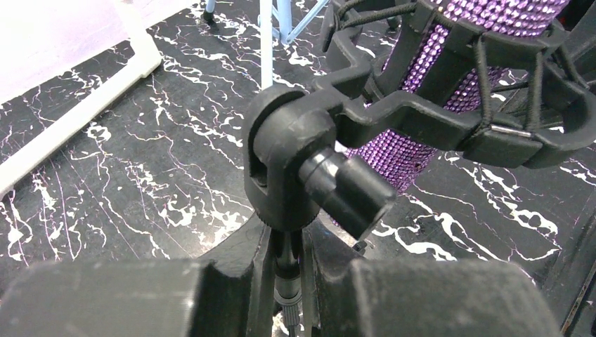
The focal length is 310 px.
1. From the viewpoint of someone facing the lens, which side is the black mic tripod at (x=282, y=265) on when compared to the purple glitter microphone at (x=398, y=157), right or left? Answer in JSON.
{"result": "right"}
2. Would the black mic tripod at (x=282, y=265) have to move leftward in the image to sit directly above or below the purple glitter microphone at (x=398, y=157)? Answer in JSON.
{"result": "no"}
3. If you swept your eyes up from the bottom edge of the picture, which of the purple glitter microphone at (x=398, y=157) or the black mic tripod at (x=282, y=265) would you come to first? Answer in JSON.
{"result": "the black mic tripod"}
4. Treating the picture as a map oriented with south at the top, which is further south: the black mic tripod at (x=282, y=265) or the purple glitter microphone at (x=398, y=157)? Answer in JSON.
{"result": "the purple glitter microphone"}
